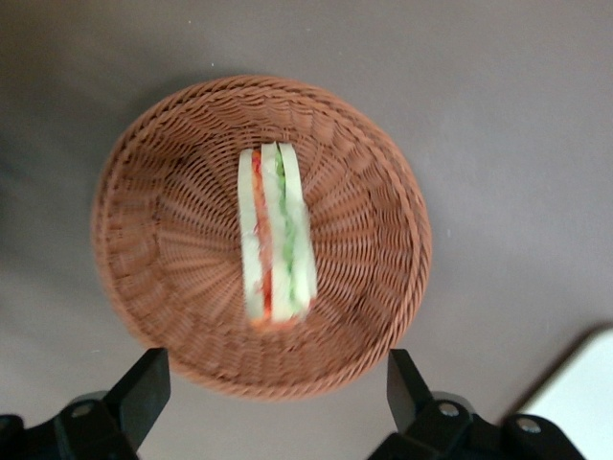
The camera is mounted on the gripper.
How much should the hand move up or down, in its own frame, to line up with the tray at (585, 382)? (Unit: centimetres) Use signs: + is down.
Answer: 14.0
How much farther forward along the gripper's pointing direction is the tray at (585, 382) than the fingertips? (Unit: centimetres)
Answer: 20.5
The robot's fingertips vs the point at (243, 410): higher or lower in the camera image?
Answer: higher
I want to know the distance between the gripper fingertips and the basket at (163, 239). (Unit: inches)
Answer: 9.6
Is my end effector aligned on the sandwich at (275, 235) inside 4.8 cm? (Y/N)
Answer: Y
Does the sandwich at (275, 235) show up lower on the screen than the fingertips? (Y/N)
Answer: N
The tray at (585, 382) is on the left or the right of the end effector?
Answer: right
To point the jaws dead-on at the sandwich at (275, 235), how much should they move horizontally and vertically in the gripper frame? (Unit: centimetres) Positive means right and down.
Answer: (-1.2, -3.4)
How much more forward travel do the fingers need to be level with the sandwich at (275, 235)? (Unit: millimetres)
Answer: 113
